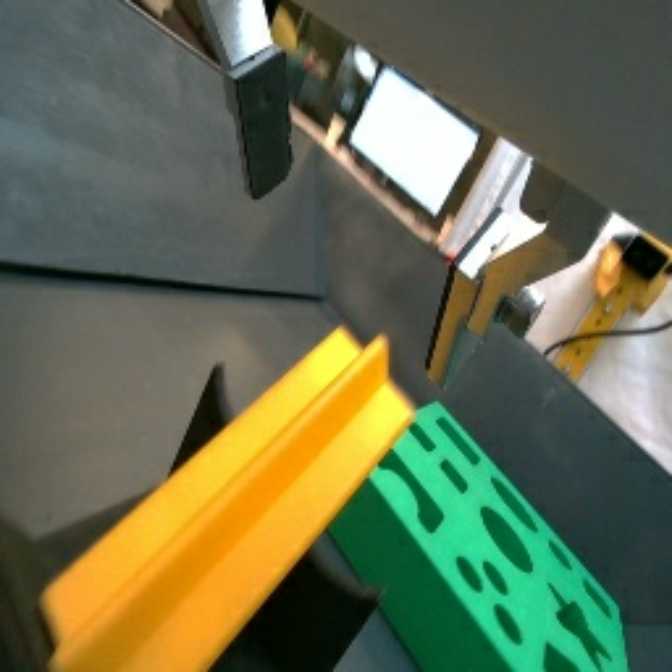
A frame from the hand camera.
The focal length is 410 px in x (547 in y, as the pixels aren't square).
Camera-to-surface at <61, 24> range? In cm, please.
33.4 cm.
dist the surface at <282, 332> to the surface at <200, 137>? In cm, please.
18.9 cm.
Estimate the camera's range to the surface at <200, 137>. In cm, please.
45.8 cm.
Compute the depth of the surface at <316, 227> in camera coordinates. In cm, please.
66.4 cm.
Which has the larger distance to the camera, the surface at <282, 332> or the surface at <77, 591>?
The surface at <282, 332>.
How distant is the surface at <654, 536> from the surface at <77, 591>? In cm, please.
58.7 cm.
